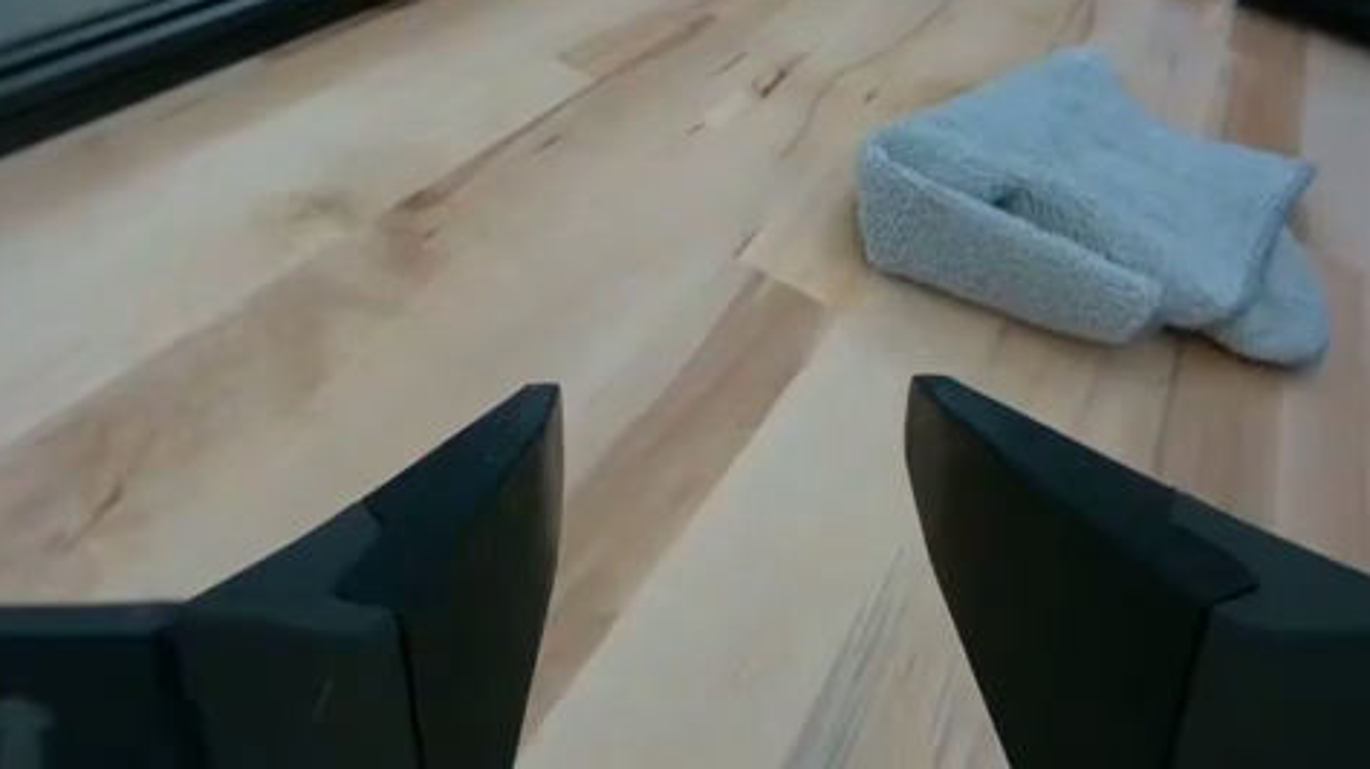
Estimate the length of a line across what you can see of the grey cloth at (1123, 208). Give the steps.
Real size ≈ 16.4 cm
Edge pixels: (889, 125), (1316, 277)
Size in pixels = √((1316 - 889)² + (277 - 125)²) = 453 px
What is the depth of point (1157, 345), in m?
0.31
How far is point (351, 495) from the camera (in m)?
0.21
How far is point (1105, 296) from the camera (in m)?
0.28
